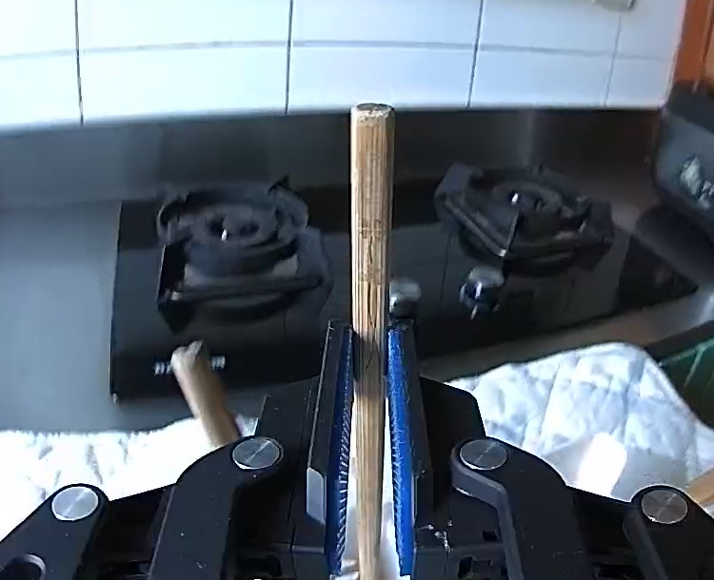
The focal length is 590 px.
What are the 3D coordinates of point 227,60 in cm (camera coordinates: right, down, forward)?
(-19.9, -34.1, 82.2)

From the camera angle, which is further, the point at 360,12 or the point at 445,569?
the point at 360,12

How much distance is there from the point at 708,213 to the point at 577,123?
0.347 metres

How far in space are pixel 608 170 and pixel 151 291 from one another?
88.3 centimetres

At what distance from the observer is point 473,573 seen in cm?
7.3

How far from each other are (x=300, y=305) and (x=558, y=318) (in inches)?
11.88

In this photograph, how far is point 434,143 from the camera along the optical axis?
97.8 cm

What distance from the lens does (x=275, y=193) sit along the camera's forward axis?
2.514 feet

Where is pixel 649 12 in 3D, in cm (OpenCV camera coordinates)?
(60.0, -54.3, 98.7)

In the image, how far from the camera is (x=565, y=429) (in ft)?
1.601

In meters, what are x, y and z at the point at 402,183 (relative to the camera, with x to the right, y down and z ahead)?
(0.075, -0.176, 0.954)

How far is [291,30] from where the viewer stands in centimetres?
82.5

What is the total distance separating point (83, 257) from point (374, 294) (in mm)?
687

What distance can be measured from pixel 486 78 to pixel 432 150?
6.48 inches

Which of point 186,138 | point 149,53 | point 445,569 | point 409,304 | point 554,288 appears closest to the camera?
point 445,569

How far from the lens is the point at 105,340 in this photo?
1.903ft

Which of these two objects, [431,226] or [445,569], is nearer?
[445,569]

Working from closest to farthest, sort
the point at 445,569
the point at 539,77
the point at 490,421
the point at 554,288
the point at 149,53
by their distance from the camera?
the point at 445,569, the point at 490,421, the point at 554,288, the point at 149,53, the point at 539,77

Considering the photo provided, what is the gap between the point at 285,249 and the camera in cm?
69.2

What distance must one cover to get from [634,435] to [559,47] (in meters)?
0.775

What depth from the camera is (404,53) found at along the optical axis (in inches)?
35.36

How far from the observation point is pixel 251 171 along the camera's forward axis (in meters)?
0.906

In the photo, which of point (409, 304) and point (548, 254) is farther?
point (548, 254)
